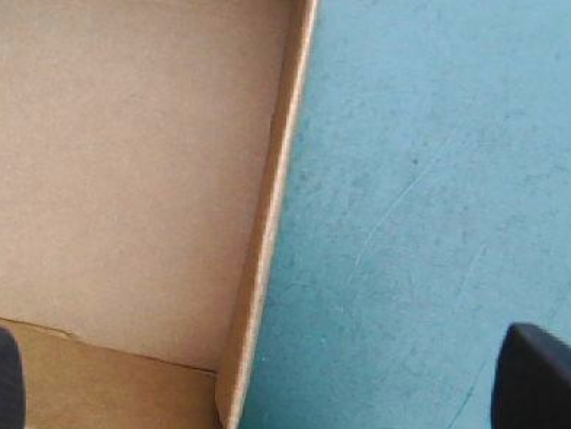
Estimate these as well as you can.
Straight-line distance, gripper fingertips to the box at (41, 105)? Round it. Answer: Roughly 25 centimeters.
